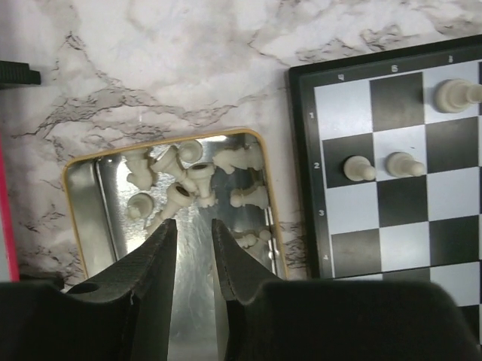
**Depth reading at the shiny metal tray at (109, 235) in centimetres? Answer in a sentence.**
I'd say 23.7 cm.

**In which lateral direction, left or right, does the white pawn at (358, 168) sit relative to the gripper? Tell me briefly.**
Right!

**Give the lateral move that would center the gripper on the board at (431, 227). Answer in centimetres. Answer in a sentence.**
My estimate is 15.3 cm right.

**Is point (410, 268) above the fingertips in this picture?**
No.

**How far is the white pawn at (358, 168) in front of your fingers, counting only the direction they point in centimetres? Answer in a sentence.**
I'd say 5.3 cm.

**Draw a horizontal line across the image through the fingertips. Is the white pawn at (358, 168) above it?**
Yes.

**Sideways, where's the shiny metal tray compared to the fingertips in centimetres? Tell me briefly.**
6.5 cm left, roughly.

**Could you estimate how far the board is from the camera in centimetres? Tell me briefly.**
21.3 cm.

